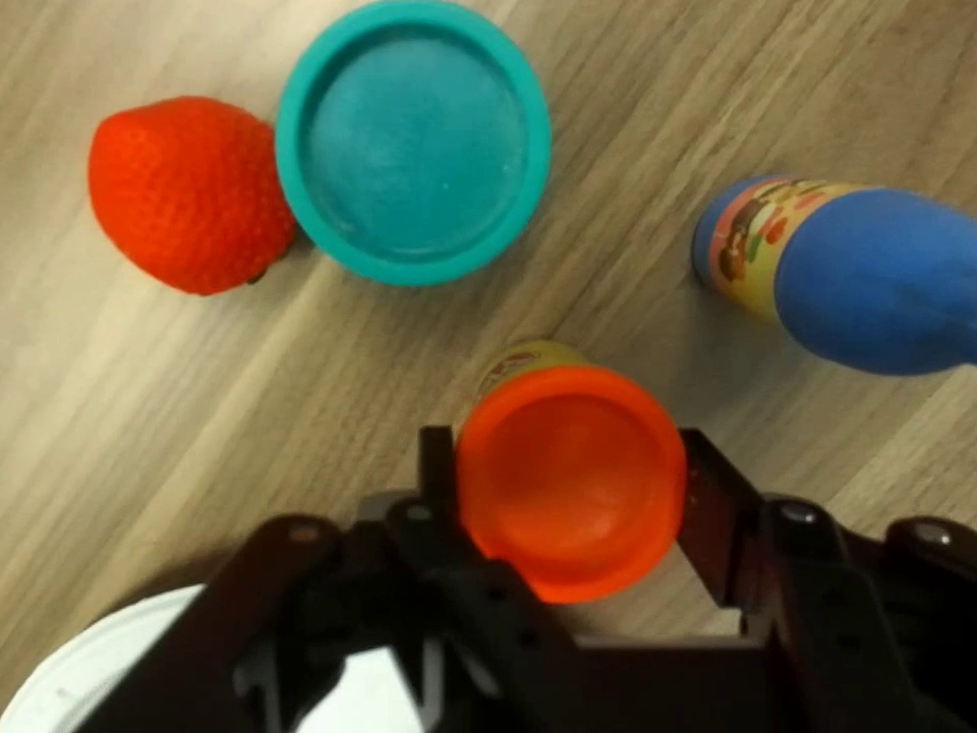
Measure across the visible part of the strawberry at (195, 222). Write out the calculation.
Actual size ≈ 4.1 cm
Edge pixels: (164, 101), (214, 293)
Apparent size = √((214 - 164)² + (293 - 101)²) = 198 px
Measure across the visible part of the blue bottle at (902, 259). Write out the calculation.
Actual size ≈ 3.1 cm
Edge pixels: (872, 373), (919, 196)
Apparent size = √((919 - 872)² + (373 - 196)²) = 183 px
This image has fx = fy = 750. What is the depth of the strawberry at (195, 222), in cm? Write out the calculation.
Distance from the camera = focal length · actual size / apparent size = 750 · 4.1 / 198 = 15.5 cm
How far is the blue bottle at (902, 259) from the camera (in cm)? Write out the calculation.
Distance from the camera = focal length · actual size / apparent size = 750 · 3.1 / 183 = 12.7 cm
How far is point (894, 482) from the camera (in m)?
0.213
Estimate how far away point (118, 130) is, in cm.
14.8
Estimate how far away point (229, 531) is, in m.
0.223
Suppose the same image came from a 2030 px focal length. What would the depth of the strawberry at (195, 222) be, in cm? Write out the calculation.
Distance from the camera = focal length · actual size / apparent size = 2030 · 4.1 / 198 = 42.0 cm
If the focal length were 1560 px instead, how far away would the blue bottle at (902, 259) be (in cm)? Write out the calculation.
Distance from the camera = focal length · actual size / apparent size = 1560 · 3.1 / 183 = 26.4 cm
